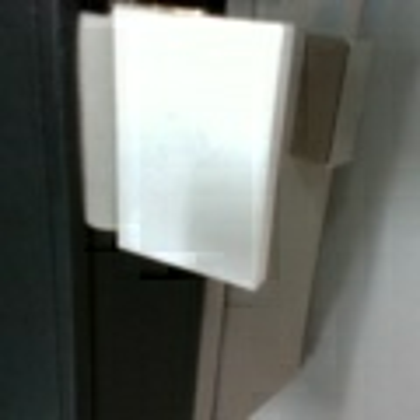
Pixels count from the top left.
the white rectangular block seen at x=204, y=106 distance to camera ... 8.6cm.
